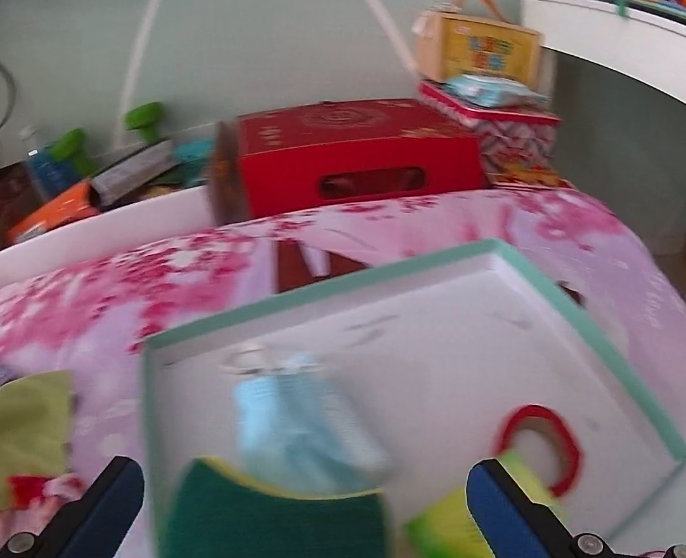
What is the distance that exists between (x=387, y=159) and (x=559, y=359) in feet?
1.115

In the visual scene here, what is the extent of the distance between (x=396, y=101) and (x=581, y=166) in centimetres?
56.7

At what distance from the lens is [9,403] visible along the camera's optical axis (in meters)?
0.192

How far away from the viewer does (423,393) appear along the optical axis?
231 mm

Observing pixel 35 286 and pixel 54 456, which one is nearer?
pixel 54 456

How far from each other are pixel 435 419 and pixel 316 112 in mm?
536

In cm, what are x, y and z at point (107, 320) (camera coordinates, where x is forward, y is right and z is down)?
(30.1, -20.8, 3.0)

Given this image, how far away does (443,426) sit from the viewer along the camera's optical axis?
0.694 ft

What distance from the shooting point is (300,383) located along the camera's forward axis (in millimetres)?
191

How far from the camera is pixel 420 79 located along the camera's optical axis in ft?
2.194

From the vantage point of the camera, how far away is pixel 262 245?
0.369 meters

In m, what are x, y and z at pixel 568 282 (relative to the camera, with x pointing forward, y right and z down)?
(0.306, 0.200, -0.005)

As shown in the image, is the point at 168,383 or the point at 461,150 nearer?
the point at 168,383

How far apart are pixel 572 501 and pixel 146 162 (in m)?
0.568

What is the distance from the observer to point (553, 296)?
0.874 ft

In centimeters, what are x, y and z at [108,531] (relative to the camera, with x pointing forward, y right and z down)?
(6.7, -5.6, 5.9)

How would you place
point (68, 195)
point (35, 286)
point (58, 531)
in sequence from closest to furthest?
point (58, 531)
point (35, 286)
point (68, 195)

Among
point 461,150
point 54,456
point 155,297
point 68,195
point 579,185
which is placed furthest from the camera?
point 579,185

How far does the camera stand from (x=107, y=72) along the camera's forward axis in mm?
535

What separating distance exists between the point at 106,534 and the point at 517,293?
0.313 m

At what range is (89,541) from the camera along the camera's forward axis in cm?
5.8

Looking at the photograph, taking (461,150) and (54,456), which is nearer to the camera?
(54,456)

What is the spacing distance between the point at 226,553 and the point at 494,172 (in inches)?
24.89
